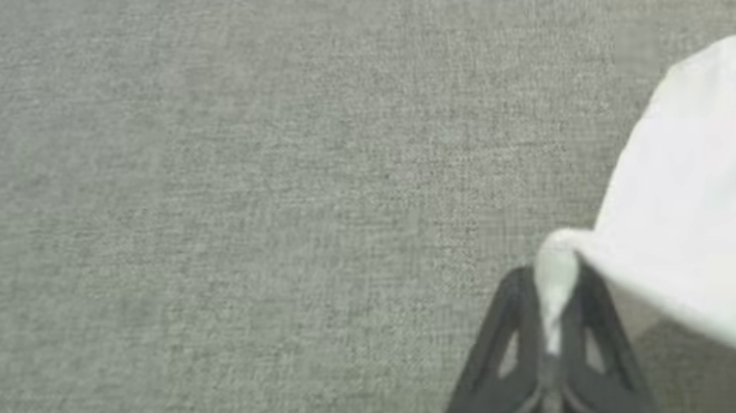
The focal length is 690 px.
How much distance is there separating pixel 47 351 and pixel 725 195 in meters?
0.151

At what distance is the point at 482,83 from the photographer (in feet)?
0.603

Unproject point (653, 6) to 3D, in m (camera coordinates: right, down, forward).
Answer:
(0.082, -0.059, 0.189)

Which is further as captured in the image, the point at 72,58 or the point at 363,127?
the point at 72,58

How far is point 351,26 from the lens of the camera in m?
0.209

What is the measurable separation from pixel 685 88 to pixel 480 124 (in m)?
0.052

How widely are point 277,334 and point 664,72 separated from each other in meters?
0.118

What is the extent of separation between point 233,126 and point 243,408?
0.259 ft

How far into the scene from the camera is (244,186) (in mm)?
180

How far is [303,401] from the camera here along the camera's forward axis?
5.68 inches

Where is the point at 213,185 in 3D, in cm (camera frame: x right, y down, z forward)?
(-3.7, -0.5, 18.3)

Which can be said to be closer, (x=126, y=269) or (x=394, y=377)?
(x=394, y=377)

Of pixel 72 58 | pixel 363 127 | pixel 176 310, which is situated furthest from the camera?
pixel 72 58

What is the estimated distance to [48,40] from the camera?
0.237 m

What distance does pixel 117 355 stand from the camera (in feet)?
0.526

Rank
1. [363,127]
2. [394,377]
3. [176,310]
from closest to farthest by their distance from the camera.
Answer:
[394,377] → [176,310] → [363,127]

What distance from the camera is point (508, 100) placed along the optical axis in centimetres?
17.8

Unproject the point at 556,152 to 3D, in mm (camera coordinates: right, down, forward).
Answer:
(46, -14, 165)

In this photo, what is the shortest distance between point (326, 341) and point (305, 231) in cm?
3.0

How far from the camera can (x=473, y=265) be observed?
15.2 cm

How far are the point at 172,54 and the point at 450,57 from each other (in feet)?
0.270

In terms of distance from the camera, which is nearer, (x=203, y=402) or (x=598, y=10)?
(x=203, y=402)

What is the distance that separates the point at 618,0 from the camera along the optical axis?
0.194 meters
